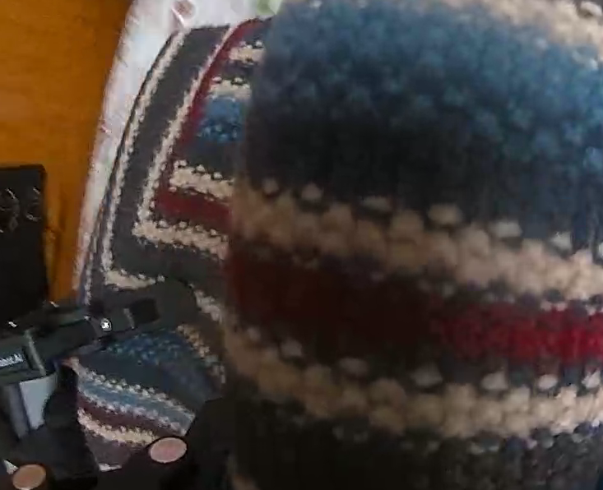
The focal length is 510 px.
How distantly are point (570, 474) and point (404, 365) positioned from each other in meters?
0.035

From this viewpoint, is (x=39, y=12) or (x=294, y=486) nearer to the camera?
(x=294, y=486)

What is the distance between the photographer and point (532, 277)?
0.202ft

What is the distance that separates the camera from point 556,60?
0.200 feet

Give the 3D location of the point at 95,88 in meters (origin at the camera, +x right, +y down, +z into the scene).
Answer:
(-0.773, -0.545, 1.688)

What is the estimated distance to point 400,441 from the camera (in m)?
0.064

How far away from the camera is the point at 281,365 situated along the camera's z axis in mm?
72

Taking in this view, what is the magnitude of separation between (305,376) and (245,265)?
1.9cm

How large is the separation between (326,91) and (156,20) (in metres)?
0.664

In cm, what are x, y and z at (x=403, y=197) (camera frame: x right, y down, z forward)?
(1.3, -0.6, 6.4)

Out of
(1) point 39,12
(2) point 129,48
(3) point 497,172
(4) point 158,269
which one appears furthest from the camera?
(1) point 39,12

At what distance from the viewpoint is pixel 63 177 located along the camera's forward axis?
1661mm

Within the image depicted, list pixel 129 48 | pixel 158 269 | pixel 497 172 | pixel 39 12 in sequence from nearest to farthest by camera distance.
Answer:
pixel 497 172 → pixel 158 269 → pixel 129 48 → pixel 39 12

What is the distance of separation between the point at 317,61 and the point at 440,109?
0.064 feet

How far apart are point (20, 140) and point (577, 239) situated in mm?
1828

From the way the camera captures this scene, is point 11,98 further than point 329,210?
Yes

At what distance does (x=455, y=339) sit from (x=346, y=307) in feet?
0.048

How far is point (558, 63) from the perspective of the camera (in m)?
0.061

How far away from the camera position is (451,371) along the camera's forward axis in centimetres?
6.3

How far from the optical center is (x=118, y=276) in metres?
0.204

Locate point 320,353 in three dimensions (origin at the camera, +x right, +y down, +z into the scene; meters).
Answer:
(0.002, 0.015, 0.068)

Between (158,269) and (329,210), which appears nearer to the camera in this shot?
(329,210)

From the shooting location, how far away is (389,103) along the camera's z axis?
0.065m
